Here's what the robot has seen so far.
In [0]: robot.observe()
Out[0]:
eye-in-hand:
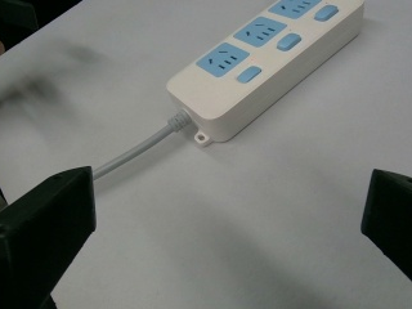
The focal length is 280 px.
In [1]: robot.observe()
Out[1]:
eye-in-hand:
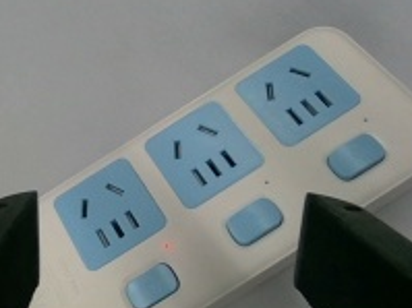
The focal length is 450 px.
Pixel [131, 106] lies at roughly 22 cm from the camera.
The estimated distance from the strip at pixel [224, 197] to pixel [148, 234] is 3 cm.
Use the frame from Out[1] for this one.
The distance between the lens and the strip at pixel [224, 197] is 17 cm.
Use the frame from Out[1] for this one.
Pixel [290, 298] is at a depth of 18 cm.
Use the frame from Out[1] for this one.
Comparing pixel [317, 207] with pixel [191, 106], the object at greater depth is pixel [191, 106].
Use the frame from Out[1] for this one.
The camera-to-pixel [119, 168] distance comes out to 17 cm.
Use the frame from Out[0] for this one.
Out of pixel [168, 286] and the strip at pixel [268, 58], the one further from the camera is the strip at pixel [268, 58].
